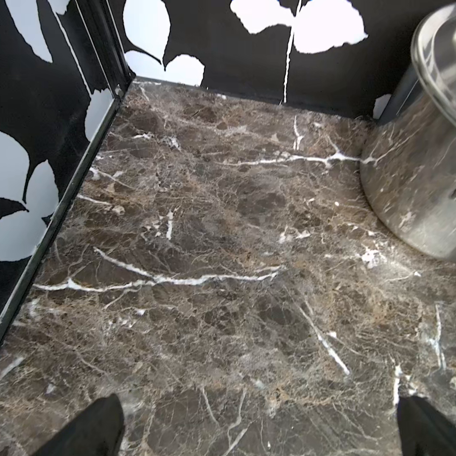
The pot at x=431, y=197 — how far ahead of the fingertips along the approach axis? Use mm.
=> Something like 246 millimeters.
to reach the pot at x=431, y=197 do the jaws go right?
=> yes
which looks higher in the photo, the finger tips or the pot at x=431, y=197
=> The pot at x=431, y=197 is higher in the photo.
